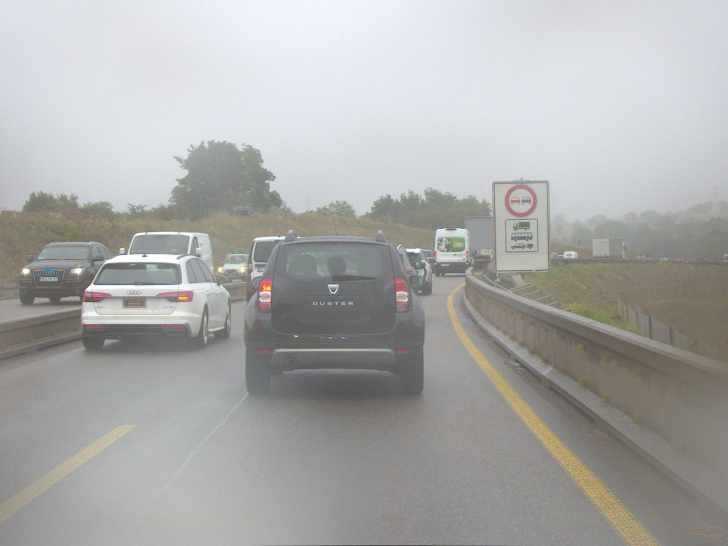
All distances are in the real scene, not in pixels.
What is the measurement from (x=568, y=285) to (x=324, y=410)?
1988 cm

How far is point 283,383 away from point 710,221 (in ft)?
67.1

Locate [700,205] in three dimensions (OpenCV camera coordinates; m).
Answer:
(7.29, -1.44, 33.65)

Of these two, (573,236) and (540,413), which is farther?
(573,236)

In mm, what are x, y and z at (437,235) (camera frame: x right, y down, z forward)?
(1630, -840, 34527)

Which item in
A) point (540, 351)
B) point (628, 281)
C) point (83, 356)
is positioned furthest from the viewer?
point (628, 281)

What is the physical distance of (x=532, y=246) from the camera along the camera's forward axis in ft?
112

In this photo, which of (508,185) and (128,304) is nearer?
(128,304)

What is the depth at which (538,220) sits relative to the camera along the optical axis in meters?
34.3

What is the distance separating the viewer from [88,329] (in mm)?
21935

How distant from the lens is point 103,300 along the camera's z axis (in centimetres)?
2215

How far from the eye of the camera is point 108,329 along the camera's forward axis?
2199 cm

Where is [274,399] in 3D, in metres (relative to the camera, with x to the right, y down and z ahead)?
(-0.86, 1.20, 14.90)

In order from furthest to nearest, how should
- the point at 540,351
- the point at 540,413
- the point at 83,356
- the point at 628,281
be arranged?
1. the point at 628,281
2. the point at 83,356
3. the point at 540,351
4. the point at 540,413

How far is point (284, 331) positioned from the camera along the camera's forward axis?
14964 mm

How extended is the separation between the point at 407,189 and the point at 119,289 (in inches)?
527

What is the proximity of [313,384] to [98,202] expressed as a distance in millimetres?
7944

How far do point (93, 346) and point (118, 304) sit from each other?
2.29 feet

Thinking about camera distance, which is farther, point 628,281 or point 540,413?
point 628,281

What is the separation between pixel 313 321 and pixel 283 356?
0.45 m

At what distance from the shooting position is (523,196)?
34291 millimetres

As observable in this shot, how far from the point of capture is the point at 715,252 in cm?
3368

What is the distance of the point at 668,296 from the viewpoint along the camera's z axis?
33842 mm
